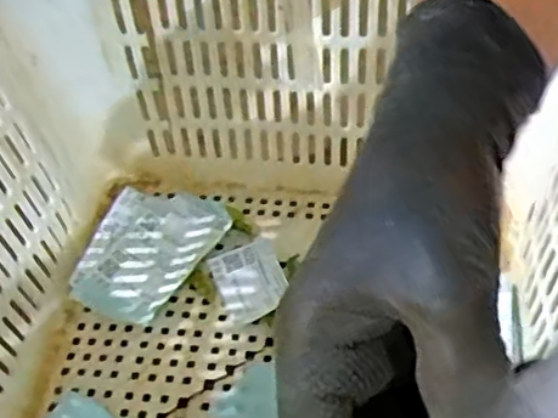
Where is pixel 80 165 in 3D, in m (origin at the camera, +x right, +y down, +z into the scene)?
(-0.170, -0.037, 0.647)

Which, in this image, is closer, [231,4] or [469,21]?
[469,21]

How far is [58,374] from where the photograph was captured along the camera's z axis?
55.4cm

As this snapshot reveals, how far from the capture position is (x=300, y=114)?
0.610m

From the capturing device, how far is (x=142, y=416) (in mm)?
525

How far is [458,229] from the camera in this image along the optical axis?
0.646 feet

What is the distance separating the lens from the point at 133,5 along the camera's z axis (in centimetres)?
55.9

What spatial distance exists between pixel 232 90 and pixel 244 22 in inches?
2.63

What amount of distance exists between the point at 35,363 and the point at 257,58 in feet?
0.928

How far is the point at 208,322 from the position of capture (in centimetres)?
57.1

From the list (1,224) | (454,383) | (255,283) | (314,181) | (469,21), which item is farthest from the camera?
(314,181)

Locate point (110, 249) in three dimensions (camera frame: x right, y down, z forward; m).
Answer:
(-0.136, 0.033, 0.607)

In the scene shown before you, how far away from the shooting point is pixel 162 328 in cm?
56.7

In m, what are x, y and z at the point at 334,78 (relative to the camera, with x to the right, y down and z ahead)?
(0.043, -0.101, 0.579)

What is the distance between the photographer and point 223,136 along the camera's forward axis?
25.38 inches

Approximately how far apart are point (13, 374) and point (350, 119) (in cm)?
31.9

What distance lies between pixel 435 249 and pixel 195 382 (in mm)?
379

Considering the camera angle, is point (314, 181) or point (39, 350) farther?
point (314, 181)

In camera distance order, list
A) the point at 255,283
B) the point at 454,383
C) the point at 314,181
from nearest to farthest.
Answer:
the point at 454,383
the point at 255,283
the point at 314,181

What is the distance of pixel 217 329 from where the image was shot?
56.3 centimetres

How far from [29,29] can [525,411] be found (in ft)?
1.543

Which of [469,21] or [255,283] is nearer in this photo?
[469,21]

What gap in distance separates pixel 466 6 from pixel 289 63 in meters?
0.345
